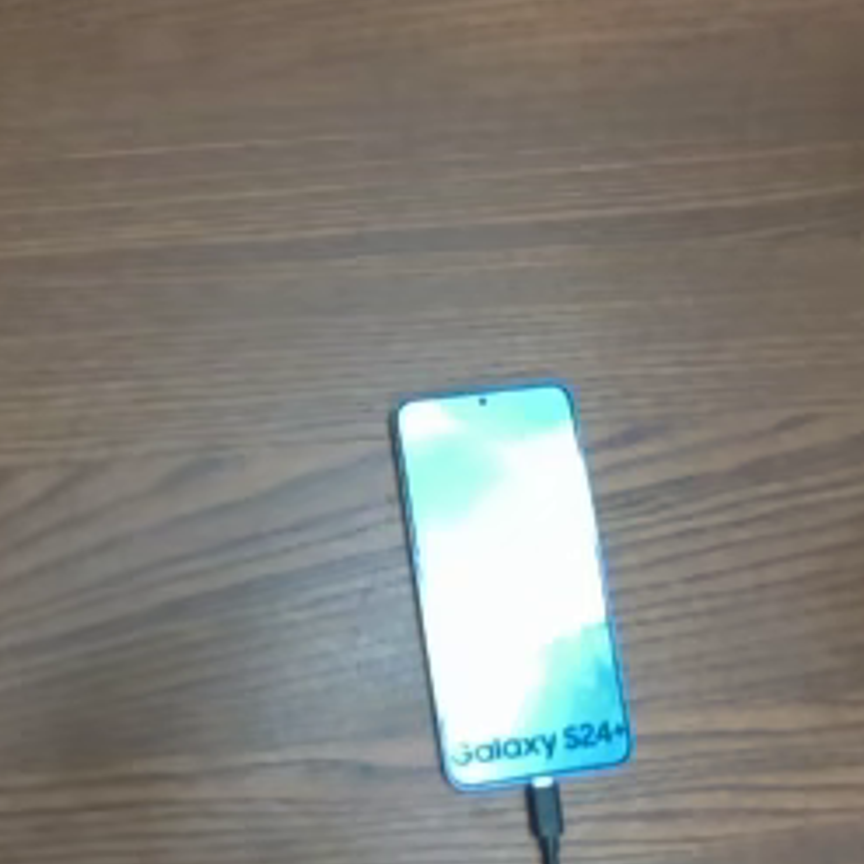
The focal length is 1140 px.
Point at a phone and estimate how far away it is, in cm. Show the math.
Location: (501, 515)
Endpoints: (479, 391), (540, 775)
Span in the image = sqrt((540 - 479)**2 + (775 - 391)**2) = 389 px
Actual span ~ 15.6 cm
Distance = focal length * actual span / span in the image = 1140 * 15.6 / 389 = 45.7 cm
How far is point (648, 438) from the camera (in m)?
0.48
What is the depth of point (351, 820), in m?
0.45
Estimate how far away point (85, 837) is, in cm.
43.5
